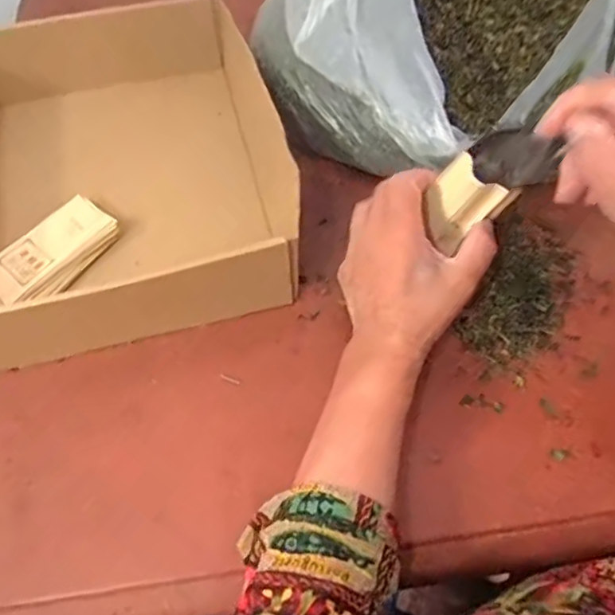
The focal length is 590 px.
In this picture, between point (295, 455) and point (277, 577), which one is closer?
point (277, 577)

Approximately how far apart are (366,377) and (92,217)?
28.3 cm

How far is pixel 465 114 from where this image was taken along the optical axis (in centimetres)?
55.6

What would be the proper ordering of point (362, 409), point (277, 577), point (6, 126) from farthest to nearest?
point (6, 126) → point (362, 409) → point (277, 577)

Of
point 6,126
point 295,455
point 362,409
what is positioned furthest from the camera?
point 6,126

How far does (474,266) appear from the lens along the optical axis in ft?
1.280

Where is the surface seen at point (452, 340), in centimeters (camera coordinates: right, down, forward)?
(11.4, 2.6, 47.0)

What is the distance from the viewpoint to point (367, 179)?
0.540 metres

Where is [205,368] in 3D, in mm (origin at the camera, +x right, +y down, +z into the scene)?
(-79, 47, 455)

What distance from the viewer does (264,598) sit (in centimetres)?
32.7

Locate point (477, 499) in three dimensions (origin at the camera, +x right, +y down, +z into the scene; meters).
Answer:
(0.123, 0.139, 0.431)

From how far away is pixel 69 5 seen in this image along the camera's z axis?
0.686m

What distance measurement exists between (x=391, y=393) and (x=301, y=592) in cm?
13.5

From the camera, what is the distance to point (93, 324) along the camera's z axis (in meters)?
0.475

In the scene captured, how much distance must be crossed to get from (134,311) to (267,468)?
168 mm

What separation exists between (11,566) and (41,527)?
2.9cm

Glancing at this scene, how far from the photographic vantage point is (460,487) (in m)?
0.436

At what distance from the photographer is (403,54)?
1.514ft

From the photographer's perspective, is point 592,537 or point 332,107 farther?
point 332,107

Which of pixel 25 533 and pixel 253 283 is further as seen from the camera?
pixel 253 283

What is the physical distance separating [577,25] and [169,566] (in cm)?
52.6

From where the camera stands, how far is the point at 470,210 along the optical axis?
1.343 feet

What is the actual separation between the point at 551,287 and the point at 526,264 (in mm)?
28
